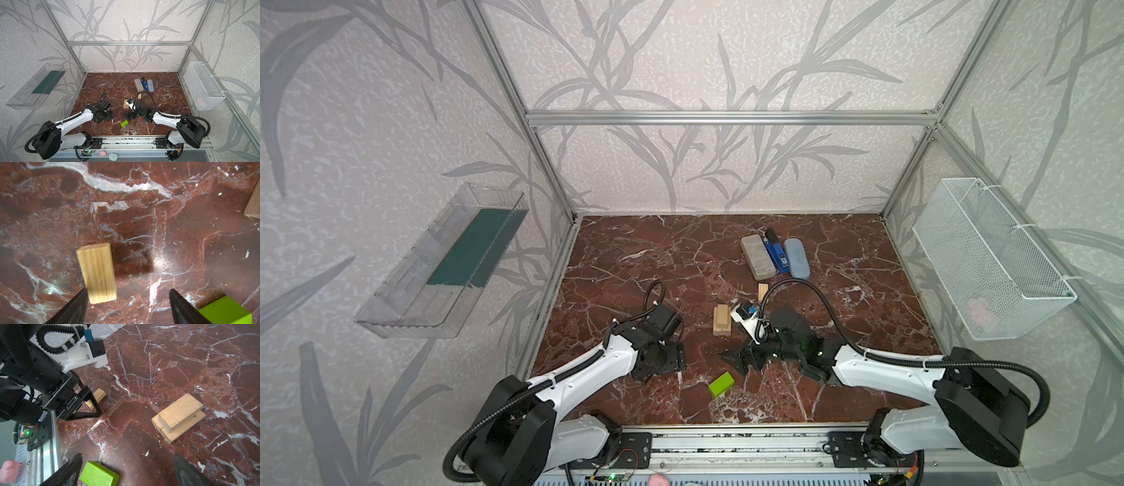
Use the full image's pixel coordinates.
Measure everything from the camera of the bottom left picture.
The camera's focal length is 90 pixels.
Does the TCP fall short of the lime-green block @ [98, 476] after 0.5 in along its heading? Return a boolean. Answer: True
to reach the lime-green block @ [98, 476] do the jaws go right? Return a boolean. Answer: False
